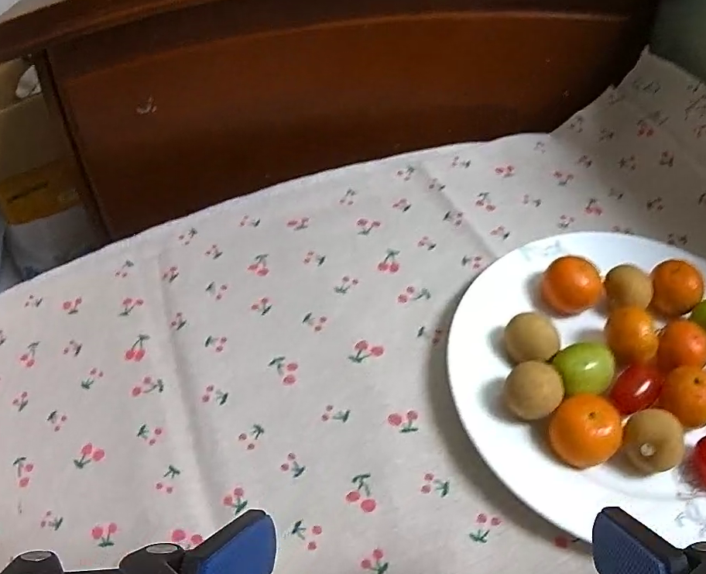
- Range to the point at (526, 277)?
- Approximately 31.5 centimetres.
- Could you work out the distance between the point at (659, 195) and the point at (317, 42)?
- Approximately 26.3 centimetres.
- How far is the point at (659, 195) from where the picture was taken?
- Approximately 37.1 centimetres.
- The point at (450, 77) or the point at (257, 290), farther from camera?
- The point at (450, 77).
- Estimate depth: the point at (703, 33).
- Approximately 34.6 centimetres.
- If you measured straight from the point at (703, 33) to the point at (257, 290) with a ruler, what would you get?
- Approximately 36.6 centimetres.
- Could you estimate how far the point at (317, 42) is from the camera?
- Approximately 37.5 centimetres.
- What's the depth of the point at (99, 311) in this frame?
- Approximately 33.1 centimetres.
